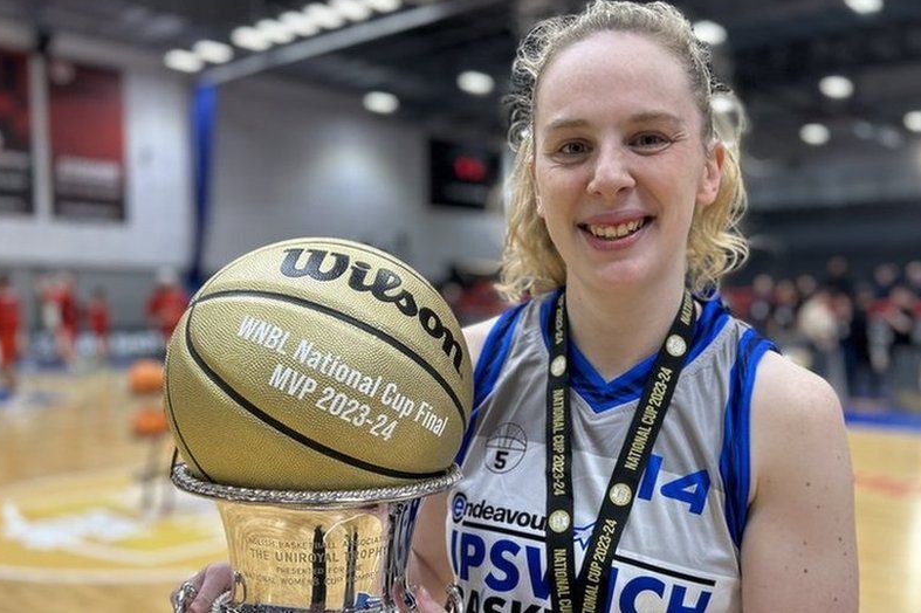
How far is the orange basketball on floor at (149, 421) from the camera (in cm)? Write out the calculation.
Endpoints: (130, 423), (167, 423)
True size ≈ 17.8 cm
Apparent size = 167 - 130 = 37 px
Focal length ≈ 840 px
Distance from the camera = focal length × true size / apparent size = 840 × 17.8 / 37 = 404.1 cm
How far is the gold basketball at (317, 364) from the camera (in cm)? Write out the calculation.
Endpoints: (164, 368), (472, 368)
True size ≈ 30.0 cm
Apparent size = 472 - 164 = 308 px
Distance from the camera = focal length × true size / apparent size = 840 × 30.0 / 308 = 81.8 cm
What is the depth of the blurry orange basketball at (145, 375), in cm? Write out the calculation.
Endpoints: (146, 359), (146, 395)
True size ≈ 17.5 cm
Apparent size = 395 - 359 = 36 px
Distance from the camera = focal length × true size / apparent size = 840 × 17.5 / 36 = 408.3 cm
